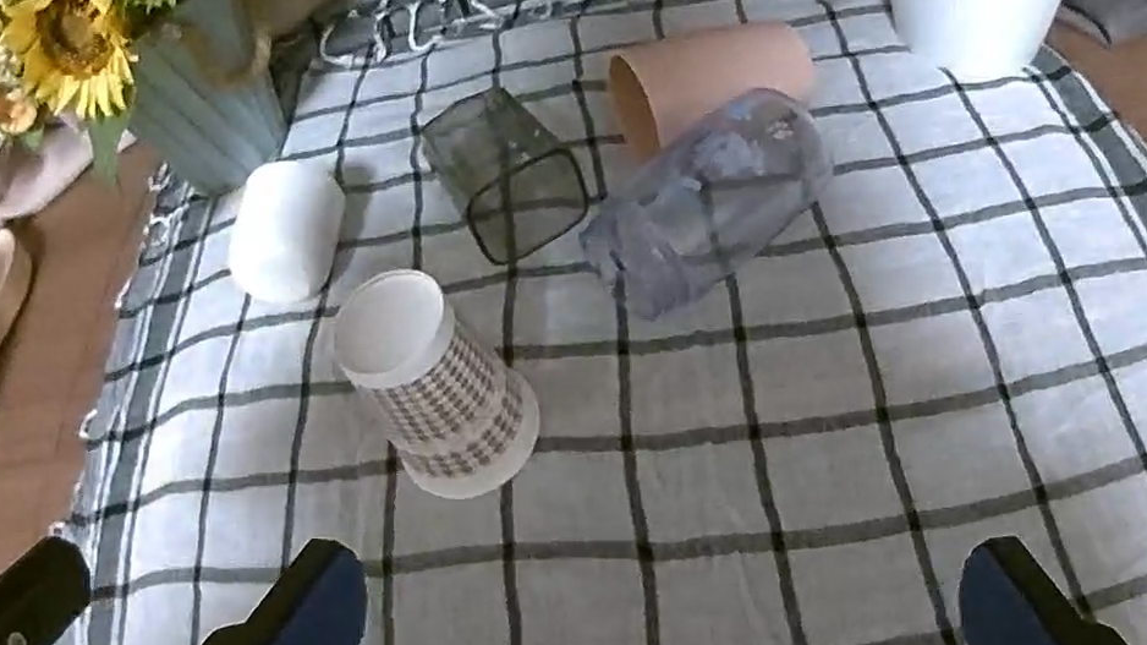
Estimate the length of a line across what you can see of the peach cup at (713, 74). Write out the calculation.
True size ~ 12.0 cm
Opposite edges: (614, 111), (804, 42)
Size in the image = sqrt((804 - 614)**2 + (111 - 42)**2) = 202 px
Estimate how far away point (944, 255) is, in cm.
37.4
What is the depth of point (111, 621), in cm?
31.5
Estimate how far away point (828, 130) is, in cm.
44.0
